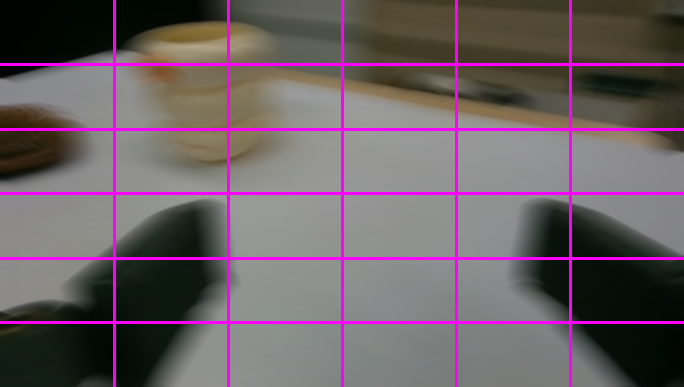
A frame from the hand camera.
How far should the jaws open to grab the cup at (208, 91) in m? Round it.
0.10

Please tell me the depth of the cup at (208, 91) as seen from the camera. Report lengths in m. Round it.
0.27

